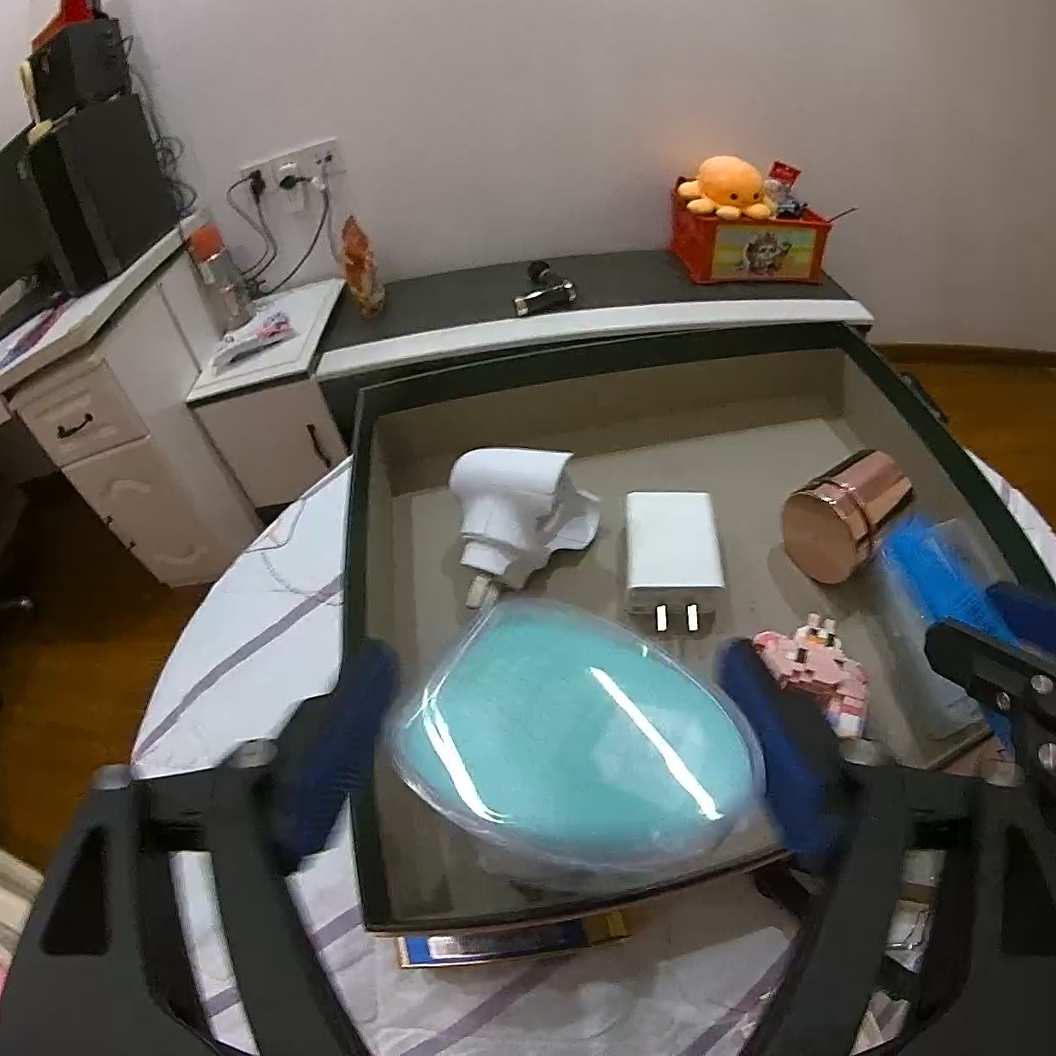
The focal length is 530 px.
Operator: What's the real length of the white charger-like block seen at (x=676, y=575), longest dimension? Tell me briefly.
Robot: Roughly 61 mm at its longest.
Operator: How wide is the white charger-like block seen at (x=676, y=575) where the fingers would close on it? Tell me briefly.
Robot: Close to 39 mm.
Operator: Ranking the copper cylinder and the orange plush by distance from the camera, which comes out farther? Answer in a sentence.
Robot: The orange plush lies farther out.
